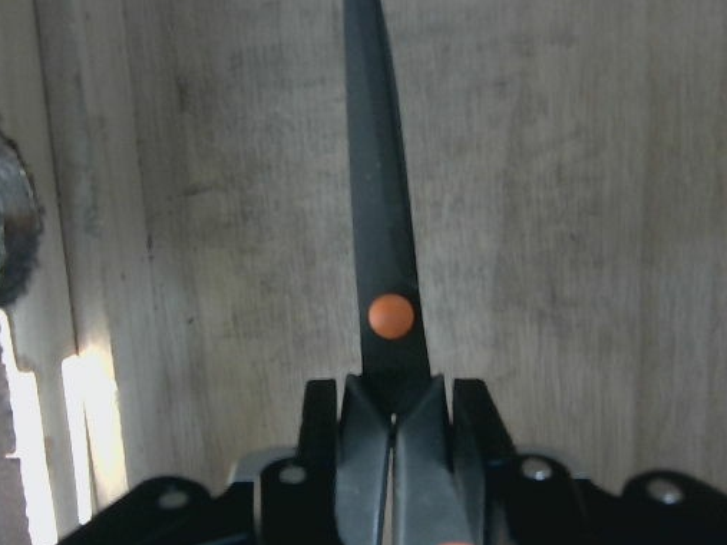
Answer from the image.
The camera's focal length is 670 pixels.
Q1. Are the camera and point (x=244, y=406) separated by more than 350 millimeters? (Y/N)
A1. N

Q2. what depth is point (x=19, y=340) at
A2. About 151 millimeters

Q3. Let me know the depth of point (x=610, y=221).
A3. About 207 millimeters

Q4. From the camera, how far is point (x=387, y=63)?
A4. About 141 millimeters

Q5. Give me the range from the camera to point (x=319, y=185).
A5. About 207 millimeters

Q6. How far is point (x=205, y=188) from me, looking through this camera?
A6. About 208 millimeters

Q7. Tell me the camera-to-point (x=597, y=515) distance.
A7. About 101 millimeters

